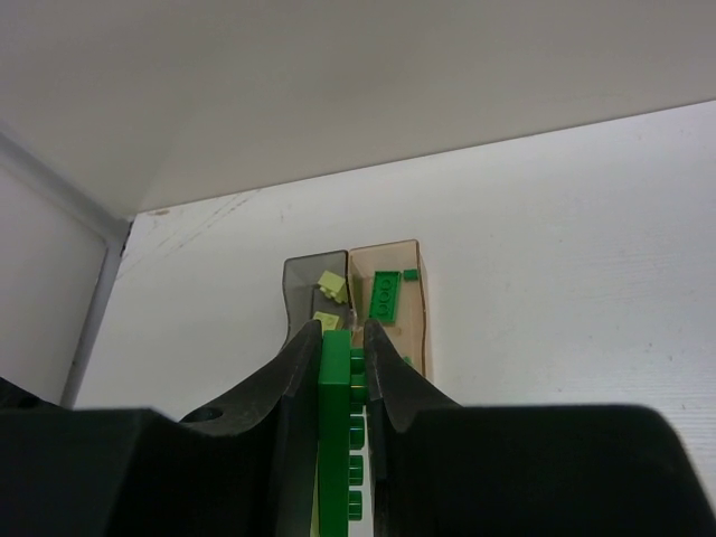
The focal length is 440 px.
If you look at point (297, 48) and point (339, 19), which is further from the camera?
point (297, 48)

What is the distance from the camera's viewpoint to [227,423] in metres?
0.067

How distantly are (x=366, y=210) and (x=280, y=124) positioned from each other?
159 mm

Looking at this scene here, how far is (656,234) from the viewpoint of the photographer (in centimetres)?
46.1

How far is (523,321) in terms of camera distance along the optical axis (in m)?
0.465

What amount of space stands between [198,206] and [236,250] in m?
0.131

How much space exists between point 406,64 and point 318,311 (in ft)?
1.000

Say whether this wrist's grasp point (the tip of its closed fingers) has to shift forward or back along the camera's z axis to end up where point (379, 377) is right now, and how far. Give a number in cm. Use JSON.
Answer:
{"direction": "back", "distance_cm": 5.6}

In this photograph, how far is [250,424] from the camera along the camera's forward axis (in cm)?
6.5

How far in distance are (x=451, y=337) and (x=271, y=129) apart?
353 millimetres

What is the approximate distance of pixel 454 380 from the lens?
1.508ft

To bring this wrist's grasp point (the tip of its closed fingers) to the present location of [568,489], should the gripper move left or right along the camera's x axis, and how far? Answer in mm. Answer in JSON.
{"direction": "right", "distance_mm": 20}

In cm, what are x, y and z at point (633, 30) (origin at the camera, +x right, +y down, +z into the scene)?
(27.8, -24.5, 44.5)

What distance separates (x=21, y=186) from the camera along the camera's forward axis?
2.222ft

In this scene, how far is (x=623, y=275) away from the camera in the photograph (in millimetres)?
453

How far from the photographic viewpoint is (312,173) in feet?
2.145

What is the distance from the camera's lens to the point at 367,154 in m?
0.617

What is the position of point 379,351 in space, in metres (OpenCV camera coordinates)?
(0.005, 0.020, 0.110)

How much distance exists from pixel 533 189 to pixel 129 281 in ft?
1.971

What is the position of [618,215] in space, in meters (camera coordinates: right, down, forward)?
(0.284, -0.062, 0.484)

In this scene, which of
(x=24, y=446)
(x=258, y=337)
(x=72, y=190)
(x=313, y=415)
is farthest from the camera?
(x=72, y=190)

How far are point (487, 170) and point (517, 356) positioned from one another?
0.804 ft

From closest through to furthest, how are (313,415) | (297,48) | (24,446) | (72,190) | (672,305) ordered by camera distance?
(24,446), (313,415), (672,305), (297,48), (72,190)

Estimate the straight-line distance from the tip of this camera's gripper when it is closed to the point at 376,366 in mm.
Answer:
50

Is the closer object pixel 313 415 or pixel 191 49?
pixel 313 415

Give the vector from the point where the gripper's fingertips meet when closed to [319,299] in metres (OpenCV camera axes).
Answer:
(-0.046, 0.015, 0.408)

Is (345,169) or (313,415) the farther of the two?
(345,169)
